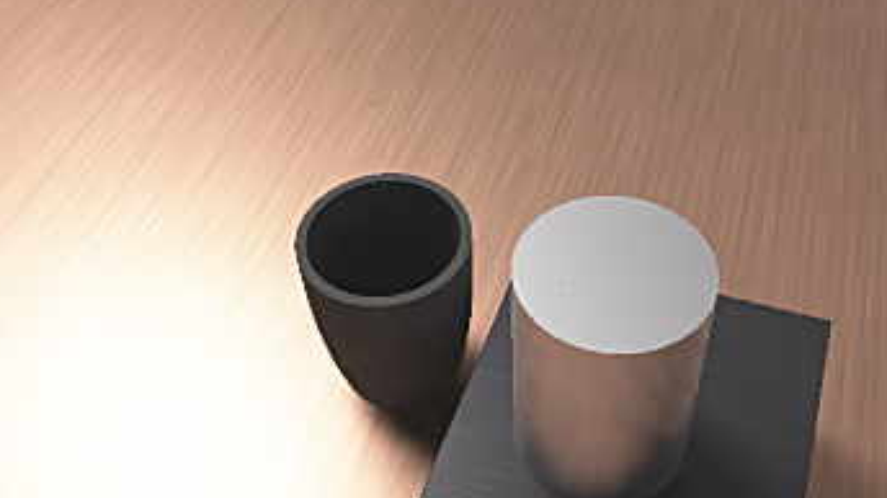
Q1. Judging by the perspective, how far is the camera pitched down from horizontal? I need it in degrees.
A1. 49

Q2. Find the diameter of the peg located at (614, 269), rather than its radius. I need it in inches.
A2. 1.8

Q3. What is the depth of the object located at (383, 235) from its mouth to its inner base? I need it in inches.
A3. 2.5

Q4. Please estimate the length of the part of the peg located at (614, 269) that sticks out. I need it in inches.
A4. 2.7

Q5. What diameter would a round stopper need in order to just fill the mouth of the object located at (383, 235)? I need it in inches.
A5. 1.9

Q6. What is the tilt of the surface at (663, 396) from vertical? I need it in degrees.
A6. 0

